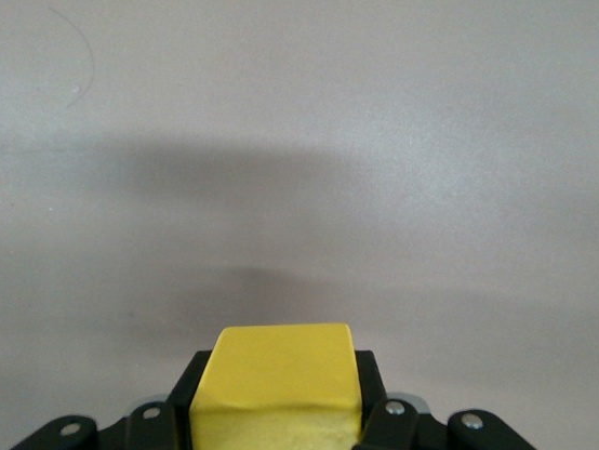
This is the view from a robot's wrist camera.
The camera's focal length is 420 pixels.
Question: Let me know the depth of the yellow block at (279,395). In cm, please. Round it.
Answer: 12 cm

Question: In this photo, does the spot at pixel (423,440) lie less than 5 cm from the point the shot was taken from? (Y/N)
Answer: N

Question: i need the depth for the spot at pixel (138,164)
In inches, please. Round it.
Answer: 10 in

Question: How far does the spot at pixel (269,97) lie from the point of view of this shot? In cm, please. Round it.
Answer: 24 cm

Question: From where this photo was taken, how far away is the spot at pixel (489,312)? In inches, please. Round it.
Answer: 10 in

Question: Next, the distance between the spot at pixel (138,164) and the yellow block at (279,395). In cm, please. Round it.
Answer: 18 cm

